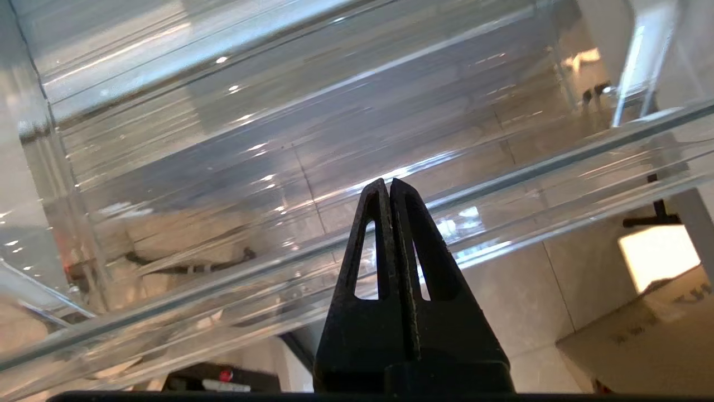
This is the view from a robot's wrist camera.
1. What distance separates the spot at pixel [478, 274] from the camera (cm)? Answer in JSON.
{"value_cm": 108.0}
